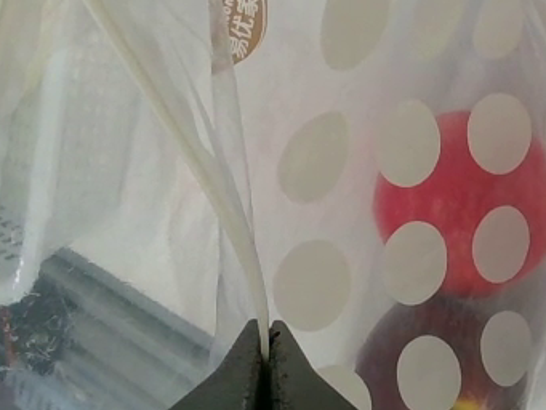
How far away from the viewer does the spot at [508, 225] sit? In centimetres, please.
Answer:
Its depth is about 24.0 cm.
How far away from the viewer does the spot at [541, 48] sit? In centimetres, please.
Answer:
Its depth is about 27.1 cm.
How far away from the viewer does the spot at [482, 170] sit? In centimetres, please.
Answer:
Its depth is about 23.5 cm.
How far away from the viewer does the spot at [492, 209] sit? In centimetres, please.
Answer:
Its depth is about 23.5 cm.
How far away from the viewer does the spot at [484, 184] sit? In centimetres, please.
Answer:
Its depth is about 23.4 cm.
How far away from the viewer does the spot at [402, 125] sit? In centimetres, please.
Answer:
Its depth is about 22.7 cm.
